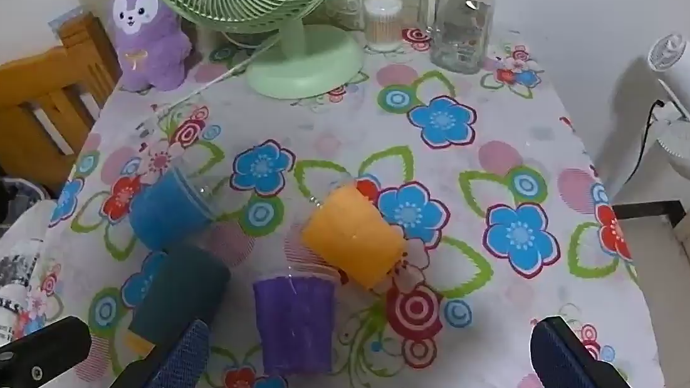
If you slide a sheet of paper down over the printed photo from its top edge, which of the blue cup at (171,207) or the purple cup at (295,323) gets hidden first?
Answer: the blue cup
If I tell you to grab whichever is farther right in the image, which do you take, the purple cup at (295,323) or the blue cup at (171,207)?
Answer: the purple cup
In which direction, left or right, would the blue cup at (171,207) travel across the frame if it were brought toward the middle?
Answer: right
